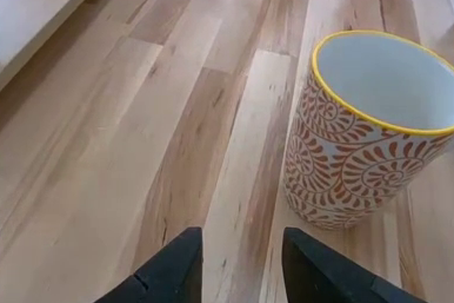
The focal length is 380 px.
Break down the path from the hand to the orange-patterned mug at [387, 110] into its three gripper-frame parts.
101mm to the right, 14mm up, 148mm forward

